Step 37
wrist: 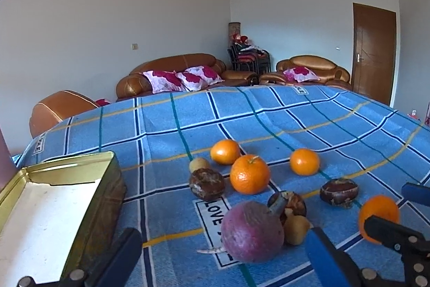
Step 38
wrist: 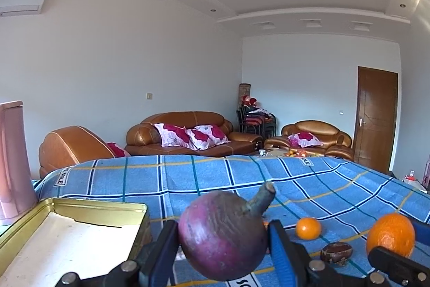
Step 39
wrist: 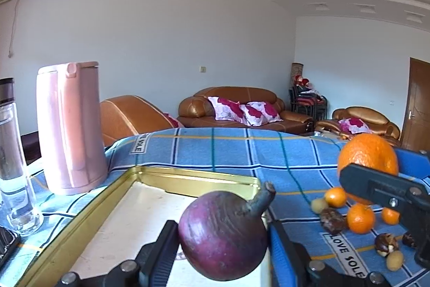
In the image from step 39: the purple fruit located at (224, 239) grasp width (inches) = 1.8
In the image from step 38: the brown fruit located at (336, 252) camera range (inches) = 9.1
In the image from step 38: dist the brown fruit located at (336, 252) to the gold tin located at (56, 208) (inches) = 17.1
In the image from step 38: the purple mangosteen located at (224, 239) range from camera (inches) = 3.8
